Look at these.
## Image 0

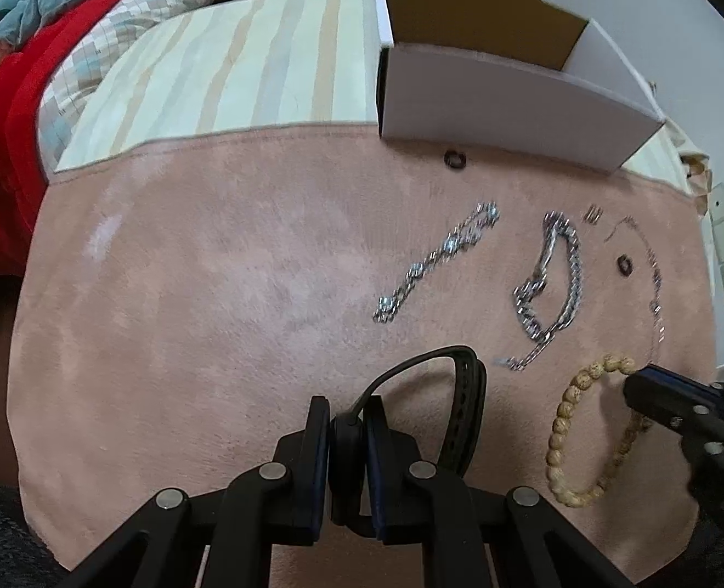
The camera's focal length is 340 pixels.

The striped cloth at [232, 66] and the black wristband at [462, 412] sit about 27.8 cm from each other.
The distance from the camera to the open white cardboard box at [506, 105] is 15.1 cm.
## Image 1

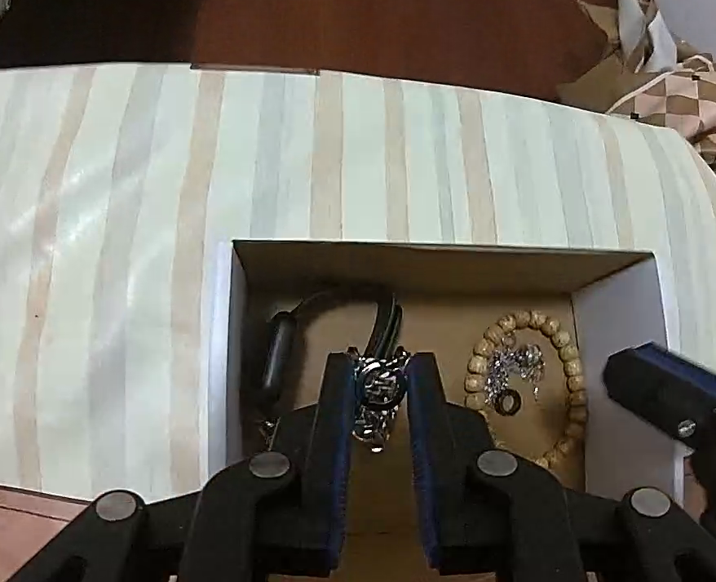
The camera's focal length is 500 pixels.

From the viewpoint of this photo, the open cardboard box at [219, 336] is 15.3 cm away.
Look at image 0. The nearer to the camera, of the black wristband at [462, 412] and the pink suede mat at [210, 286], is the black wristband.
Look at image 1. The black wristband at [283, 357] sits 19.1 cm from the camera.
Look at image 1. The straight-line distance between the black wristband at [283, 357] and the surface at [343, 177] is 10.1 cm.
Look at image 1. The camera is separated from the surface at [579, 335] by 24.2 cm.
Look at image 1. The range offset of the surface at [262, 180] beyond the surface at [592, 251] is 5.5 cm.
